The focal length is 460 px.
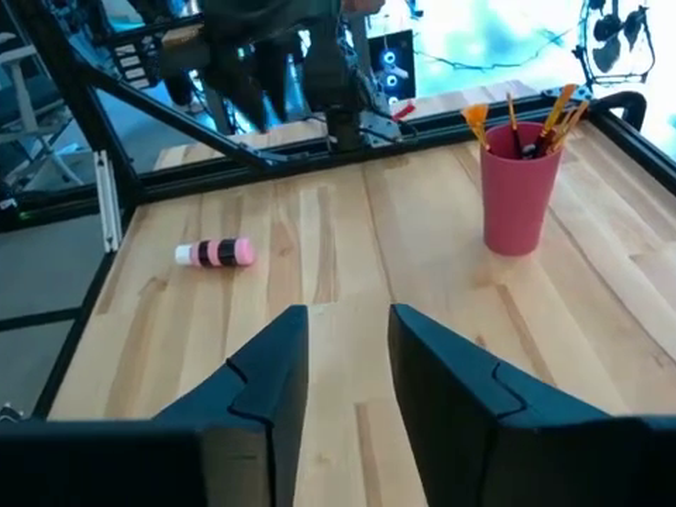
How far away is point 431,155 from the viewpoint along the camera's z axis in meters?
0.71

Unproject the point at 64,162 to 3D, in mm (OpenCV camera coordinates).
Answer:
(-1631, -540, 2623)

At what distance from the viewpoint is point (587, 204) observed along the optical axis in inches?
22.37

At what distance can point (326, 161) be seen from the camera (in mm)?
723

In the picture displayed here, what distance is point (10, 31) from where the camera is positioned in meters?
2.48

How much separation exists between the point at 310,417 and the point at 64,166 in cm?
275.7

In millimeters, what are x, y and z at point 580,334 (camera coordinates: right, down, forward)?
(225, 75, 438)

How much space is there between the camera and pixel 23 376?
5.313 feet

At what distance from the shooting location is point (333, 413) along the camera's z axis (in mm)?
417

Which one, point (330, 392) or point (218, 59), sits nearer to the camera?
point (218, 59)

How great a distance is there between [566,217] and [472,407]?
0.56 m

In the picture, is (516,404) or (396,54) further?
(396,54)

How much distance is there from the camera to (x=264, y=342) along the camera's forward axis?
0.08 metres

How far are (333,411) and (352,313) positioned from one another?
4.55 inches

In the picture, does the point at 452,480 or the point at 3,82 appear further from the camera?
the point at 3,82

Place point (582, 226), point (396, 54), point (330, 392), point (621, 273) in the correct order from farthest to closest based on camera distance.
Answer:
point (396, 54), point (582, 226), point (621, 273), point (330, 392)

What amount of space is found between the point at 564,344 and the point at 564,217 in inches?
7.41

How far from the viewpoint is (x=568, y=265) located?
0.50 meters

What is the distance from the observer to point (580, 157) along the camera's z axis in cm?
64.2

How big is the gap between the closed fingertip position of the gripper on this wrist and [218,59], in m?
0.34

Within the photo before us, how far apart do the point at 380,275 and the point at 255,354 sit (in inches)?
18.25

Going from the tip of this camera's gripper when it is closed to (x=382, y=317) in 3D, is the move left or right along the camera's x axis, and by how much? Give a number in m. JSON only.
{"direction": "right", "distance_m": 0.041}

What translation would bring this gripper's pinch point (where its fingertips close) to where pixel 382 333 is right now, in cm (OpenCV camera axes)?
(4.0, 6.4, 36.4)

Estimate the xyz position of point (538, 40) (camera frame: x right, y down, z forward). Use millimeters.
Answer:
(1337, -1427, 3105)

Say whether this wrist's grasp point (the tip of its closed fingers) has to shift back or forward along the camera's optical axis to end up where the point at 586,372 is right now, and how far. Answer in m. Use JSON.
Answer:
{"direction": "forward", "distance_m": 0.299}

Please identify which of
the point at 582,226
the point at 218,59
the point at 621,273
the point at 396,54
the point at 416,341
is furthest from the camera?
the point at 396,54

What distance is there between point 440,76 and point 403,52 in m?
0.80
